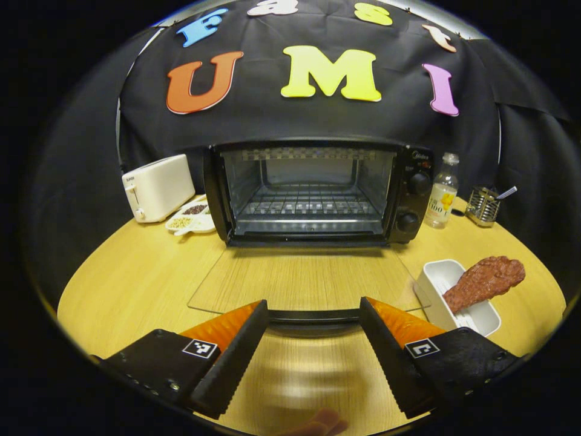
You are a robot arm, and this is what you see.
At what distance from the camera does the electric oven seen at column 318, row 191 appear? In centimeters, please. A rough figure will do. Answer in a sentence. Relative to the camera, the electric oven seen at column 318, row 191 sits at a depth of 44 centimeters.
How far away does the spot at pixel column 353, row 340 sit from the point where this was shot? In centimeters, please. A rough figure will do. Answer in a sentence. From the lens, the spot at pixel column 353, row 340 is about 16 centimeters away.
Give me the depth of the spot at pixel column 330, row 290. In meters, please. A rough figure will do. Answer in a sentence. The distance from the camera to the spot at pixel column 330, row 290 is 0.23 meters.
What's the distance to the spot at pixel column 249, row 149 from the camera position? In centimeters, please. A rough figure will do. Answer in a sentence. The estimated depth of the spot at pixel column 249, row 149 from the camera is 23 centimeters.
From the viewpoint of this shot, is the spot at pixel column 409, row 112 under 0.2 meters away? No
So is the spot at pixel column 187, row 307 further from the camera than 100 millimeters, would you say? Yes
